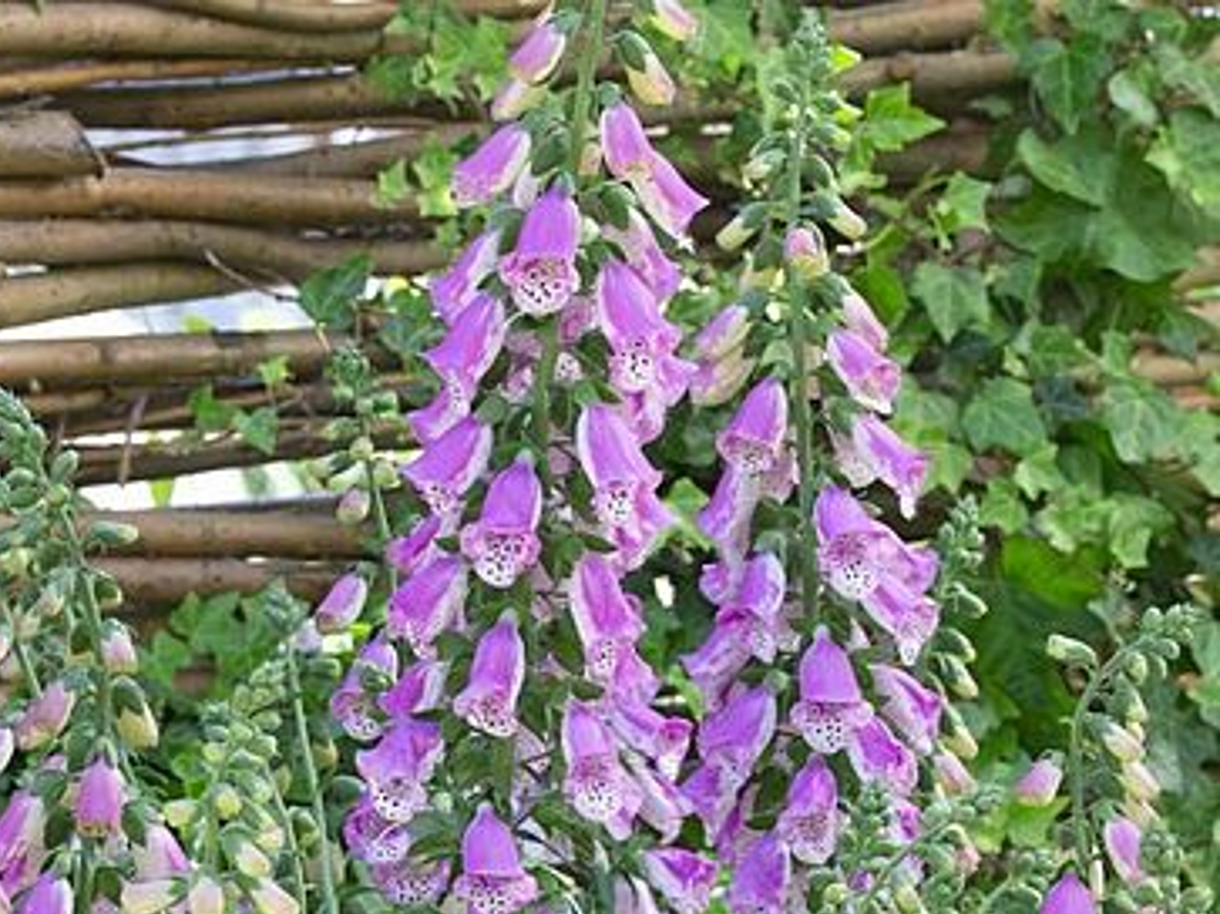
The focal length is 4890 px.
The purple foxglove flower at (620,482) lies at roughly 6 ft from the camera.
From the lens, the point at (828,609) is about 6 ft away.
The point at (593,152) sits 6 ft from the camera.
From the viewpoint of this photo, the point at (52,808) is 6 ft away.
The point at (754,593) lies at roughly 6 ft from the camera.
